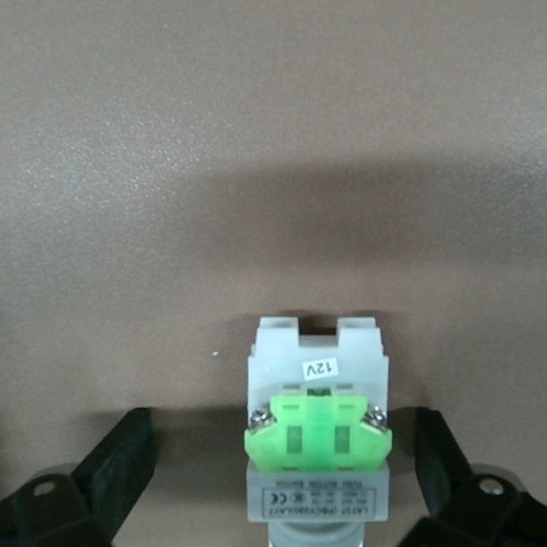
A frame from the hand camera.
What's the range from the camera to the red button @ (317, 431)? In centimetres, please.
11.9 cm.
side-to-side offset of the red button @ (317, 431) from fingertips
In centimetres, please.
Right by 1.1 cm.
